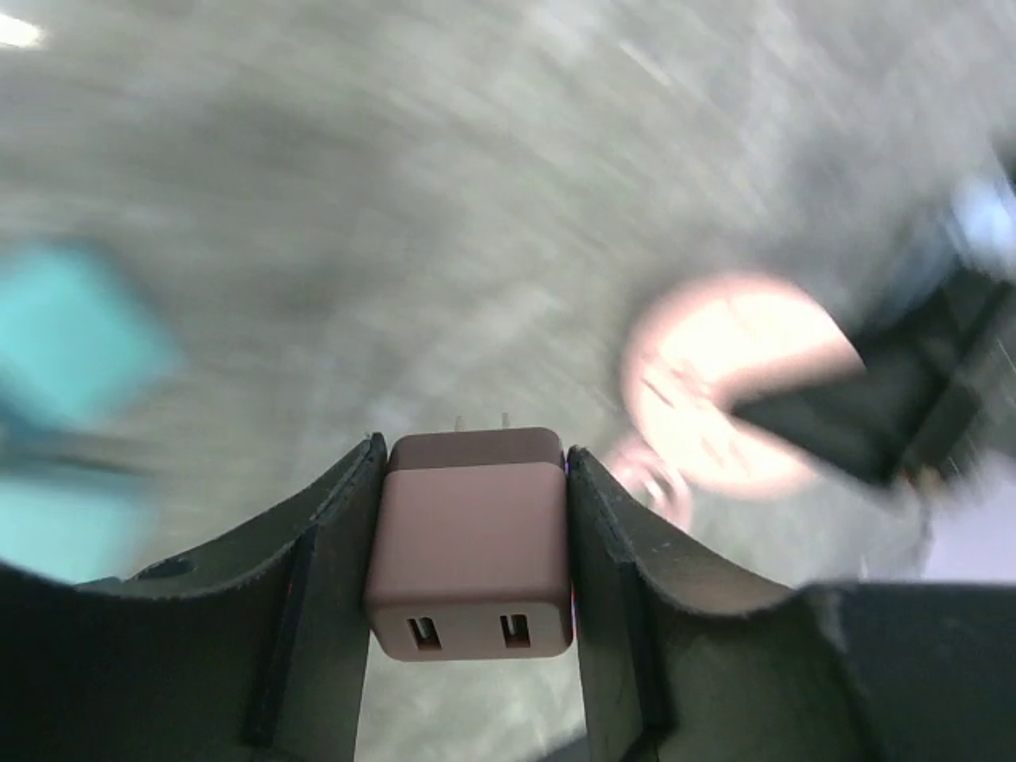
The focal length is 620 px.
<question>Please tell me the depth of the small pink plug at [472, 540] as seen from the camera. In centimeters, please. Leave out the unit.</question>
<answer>11.6</answer>
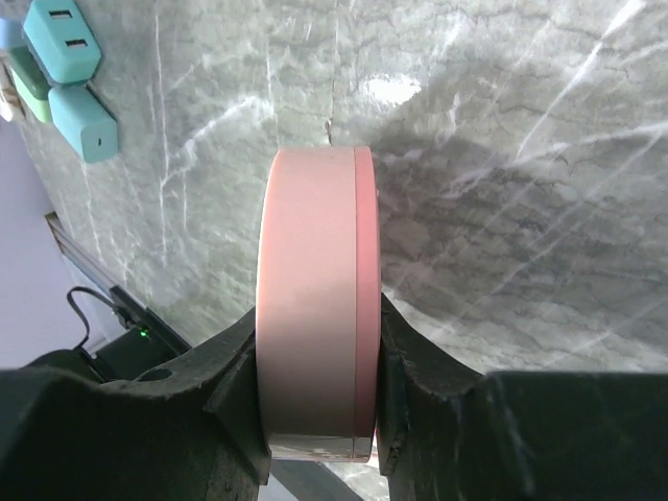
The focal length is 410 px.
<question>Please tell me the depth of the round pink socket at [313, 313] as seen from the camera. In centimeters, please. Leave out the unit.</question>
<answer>9.0</answer>
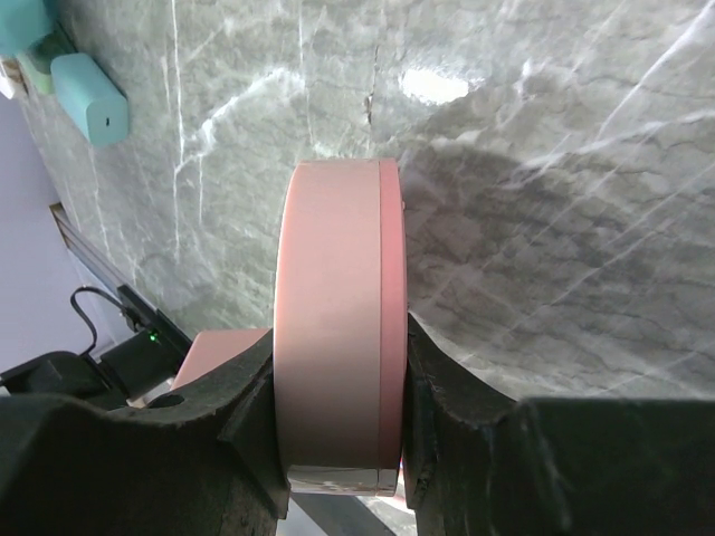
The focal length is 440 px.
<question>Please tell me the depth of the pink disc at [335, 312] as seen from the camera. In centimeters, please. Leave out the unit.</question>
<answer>9.1</answer>
